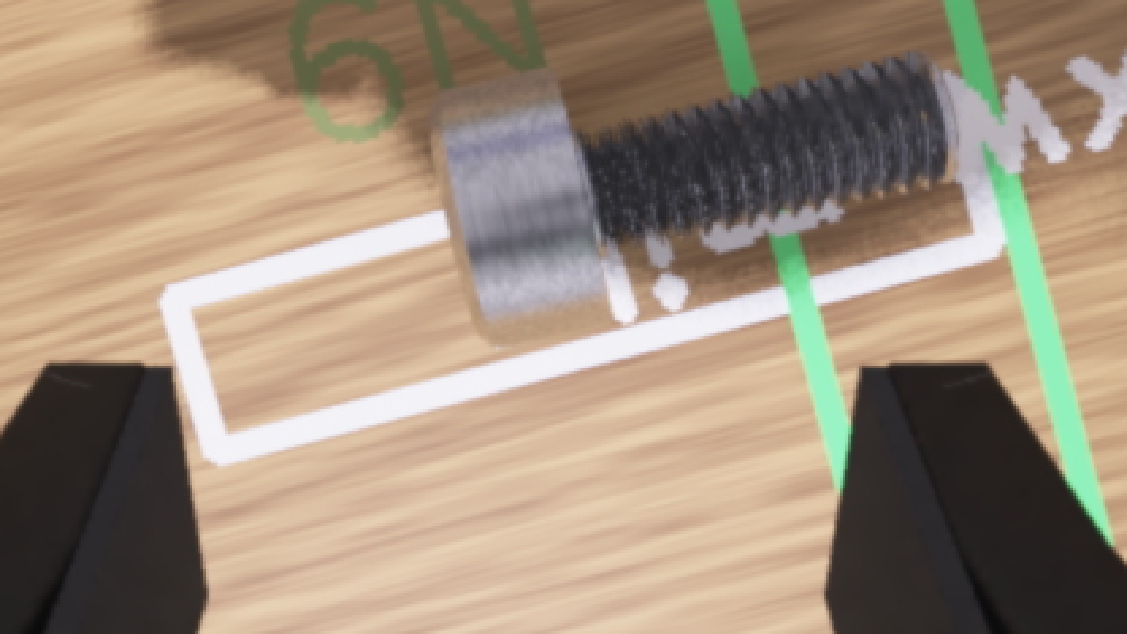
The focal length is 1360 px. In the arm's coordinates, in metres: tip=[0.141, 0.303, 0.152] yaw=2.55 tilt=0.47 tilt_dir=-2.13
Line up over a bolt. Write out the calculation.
Bolt: pixel (659, 177)
Spot straight below the gripper: (525, 337)
Offset right in the picture ≈ 0.016 m
Offset up in the picture ≈ 0.021 m
Picture right, in the arm's axes = (cos(yaw), sin(yaw)) = (cos(2.55), sin(2.55)) = (-0.830, 0.558)
Picture up, in the arm's axes = (-sin(yaw), cos(yaw)) = (-0.558, -0.830)
Move = offset right × picture right + offset up × picture up = 0.016 × (-0.830, 0.558) + 0.021 × (-0.558, -0.830) = (-0.025, -0.009) m
Goal = tip + move = (0.141, 0.303) + (-0.025, -0.009) = (0.116, 0.294) m
Length of the move = √((-0.025)² + (-0.009)²) = 0.027 m
Lined up to begin with (within 0.02 m)? 0.027 ≥ 0.02, so no
